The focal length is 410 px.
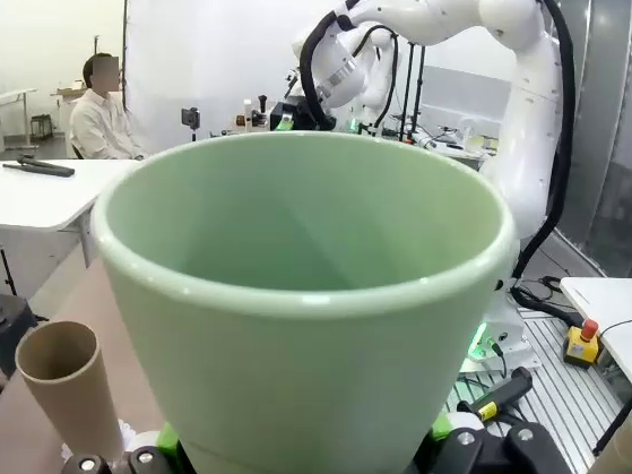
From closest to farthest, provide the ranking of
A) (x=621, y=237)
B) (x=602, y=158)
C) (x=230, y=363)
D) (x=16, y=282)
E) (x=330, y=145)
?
(x=230, y=363) < (x=330, y=145) < (x=16, y=282) < (x=621, y=237) < (x=602, y=158)

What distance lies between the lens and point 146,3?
8.053 ft

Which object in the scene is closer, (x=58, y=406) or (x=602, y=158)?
(x=58, y=406)

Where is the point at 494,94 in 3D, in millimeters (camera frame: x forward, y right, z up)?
(1995, 970, 776)

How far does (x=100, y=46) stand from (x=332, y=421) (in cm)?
399.6

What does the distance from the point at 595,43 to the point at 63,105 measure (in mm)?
4649

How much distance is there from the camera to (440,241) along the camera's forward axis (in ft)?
0.324

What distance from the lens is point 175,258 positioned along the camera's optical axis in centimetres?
10.0

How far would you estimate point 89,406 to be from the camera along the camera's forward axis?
0.305 meters

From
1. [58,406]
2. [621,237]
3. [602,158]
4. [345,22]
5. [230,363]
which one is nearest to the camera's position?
[230,363]

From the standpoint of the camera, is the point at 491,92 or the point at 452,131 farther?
the point at 452,131

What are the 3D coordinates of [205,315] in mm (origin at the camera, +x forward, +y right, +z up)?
(54, -15, -11)

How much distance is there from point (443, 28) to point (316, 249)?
666 mm

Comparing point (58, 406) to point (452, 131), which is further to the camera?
point (452, 131)

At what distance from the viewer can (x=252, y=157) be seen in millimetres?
111

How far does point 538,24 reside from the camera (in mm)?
514

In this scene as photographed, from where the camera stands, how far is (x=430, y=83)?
2.233 meters

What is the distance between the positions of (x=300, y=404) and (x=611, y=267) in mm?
3255

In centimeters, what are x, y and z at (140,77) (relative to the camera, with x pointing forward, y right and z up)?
(267.3, -127.7, 118.1)

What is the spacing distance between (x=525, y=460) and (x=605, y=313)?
101.7cm

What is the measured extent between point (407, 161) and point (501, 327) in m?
0.785

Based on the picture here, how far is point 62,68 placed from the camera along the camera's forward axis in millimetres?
3138

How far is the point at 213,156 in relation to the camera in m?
0.104
